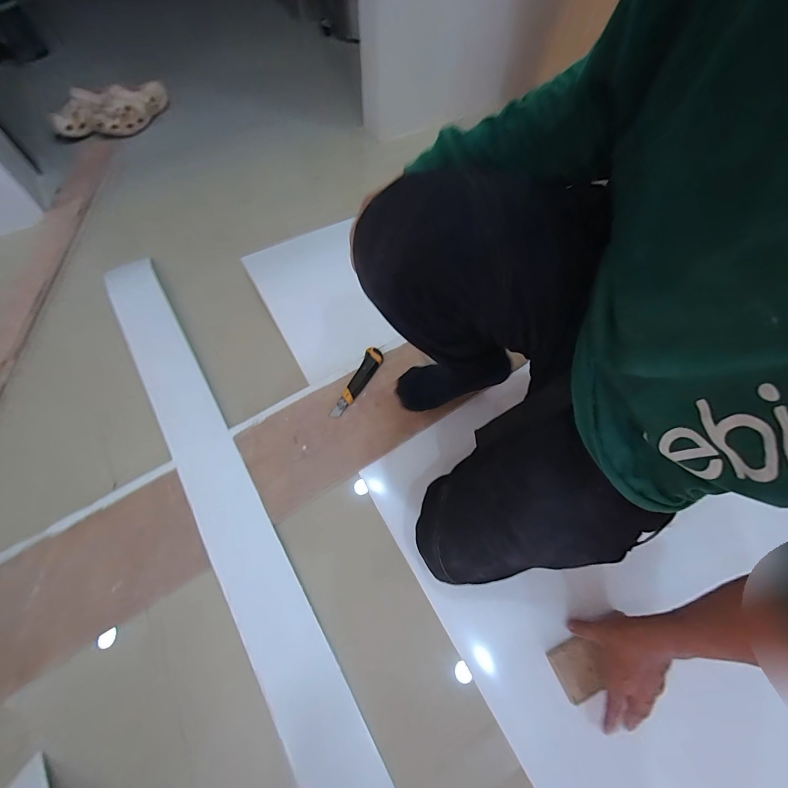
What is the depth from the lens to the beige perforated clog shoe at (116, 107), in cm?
110.9
